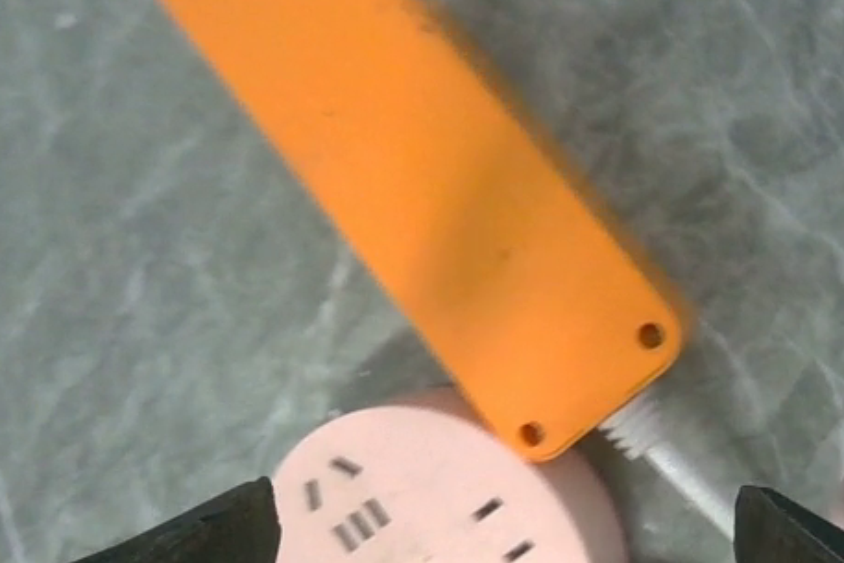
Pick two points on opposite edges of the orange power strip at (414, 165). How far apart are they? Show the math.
Real span ≈ 5.0 cm
Edges: (337, 227), (503, 95)
Apparent span = √((503 - 337)² + (227 - 95)²) = 212 px
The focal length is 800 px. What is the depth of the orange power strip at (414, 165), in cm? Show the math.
Distance = focal length × real span / apparent span = 800 × 5.0 / 212 = 18.9 cm
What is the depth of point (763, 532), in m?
0.130
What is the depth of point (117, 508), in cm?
27.7
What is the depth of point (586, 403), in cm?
18.0
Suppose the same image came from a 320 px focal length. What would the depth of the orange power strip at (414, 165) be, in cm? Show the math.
Distance = focal length × real span / apparent span = 320 × 5.0 / 212 = 7.5 cm
